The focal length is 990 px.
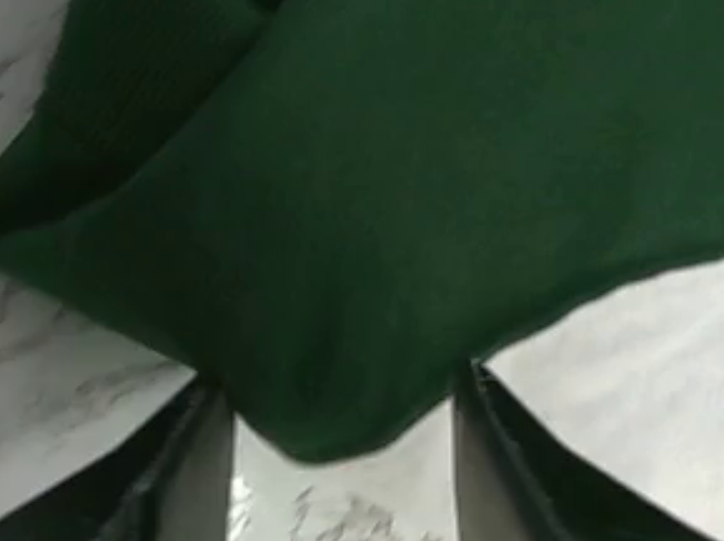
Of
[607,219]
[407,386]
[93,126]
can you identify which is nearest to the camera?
[93,126]

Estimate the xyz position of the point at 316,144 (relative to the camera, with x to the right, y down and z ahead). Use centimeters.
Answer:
(-0.7, -1.9, 15.2)

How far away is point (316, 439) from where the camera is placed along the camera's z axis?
16.7cm

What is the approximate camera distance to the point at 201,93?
13.5 centimetres

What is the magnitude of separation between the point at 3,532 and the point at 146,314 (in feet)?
0.189

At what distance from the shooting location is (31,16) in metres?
0.131

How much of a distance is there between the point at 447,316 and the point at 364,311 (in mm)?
18

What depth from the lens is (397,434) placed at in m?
0.179

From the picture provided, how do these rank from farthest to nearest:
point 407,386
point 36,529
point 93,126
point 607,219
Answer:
point 607,219 → point 407,386 → point 93,126 → point 36,529

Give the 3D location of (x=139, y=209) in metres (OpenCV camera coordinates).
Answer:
(-0.031, -0.008, 0.136)

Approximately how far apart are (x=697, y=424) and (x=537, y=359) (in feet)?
0.191

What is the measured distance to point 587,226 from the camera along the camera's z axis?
192 millimetres

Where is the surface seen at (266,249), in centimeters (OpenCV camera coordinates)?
(-1.5, -0.3, 15.1)

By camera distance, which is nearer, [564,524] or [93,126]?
[564,524]

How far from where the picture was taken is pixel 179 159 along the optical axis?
5.39 inches

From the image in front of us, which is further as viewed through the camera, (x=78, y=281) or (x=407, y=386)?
(x=407, y=386)

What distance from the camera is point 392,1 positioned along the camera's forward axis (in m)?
0.158

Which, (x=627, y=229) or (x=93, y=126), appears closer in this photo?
(x=93, y=126)

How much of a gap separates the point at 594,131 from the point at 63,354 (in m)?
0.108

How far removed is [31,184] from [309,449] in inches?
2.63

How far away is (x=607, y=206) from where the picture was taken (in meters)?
0.195

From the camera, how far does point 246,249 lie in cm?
14.8

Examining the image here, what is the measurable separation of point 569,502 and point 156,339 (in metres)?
0.072
